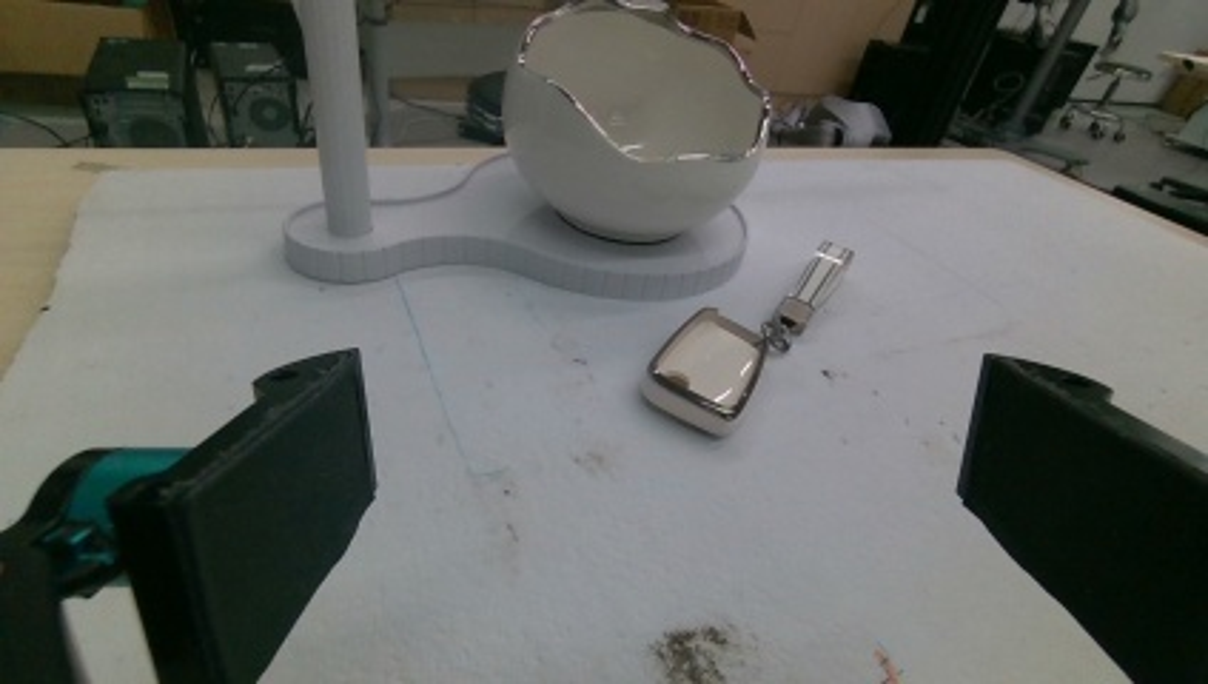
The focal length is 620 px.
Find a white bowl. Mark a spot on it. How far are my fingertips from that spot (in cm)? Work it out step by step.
Where the fingertips would meet: at (657, 383), depth ≈ 11.4 cm
White bowl: at (636, 101), depth ≈ 36.1 cm
Ahead = object depth - fingertip depth = 36.1 - 11.4 = 24.7 cm
Right of the fingertips ≈ 0.9 cm
Down from the fingertips ≈ -14.8 cm
Distance = sqrt(ahead^2 + right^2 + down^2) = sqrt(24.7^2 + 0.9^2 + (-14.8)^2) = 28.8 cm
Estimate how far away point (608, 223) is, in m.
0.30
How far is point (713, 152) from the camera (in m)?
0.34
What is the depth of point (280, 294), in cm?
26.6
